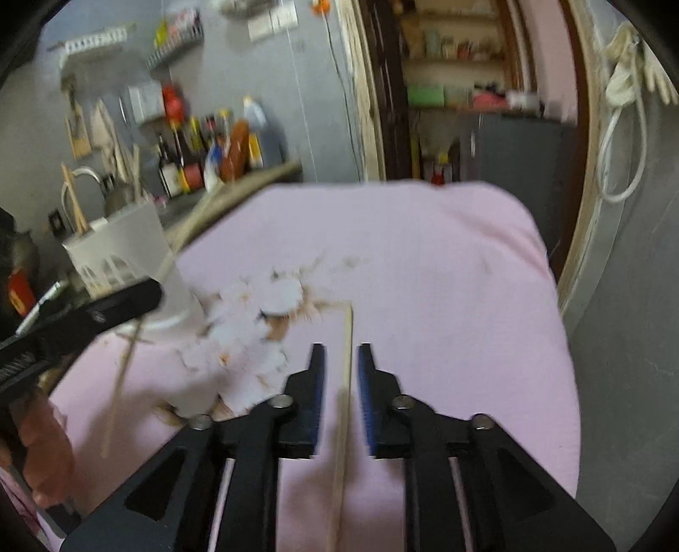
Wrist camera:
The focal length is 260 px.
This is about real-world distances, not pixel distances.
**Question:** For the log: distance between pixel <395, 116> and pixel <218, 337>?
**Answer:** 134.7cm

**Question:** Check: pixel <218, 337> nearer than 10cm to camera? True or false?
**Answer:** False

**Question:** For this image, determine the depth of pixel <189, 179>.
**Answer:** 69.6cm

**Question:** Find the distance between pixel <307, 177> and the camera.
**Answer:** 79.1cm

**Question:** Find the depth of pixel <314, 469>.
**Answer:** 11.6cm

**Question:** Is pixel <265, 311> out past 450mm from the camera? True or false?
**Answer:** False

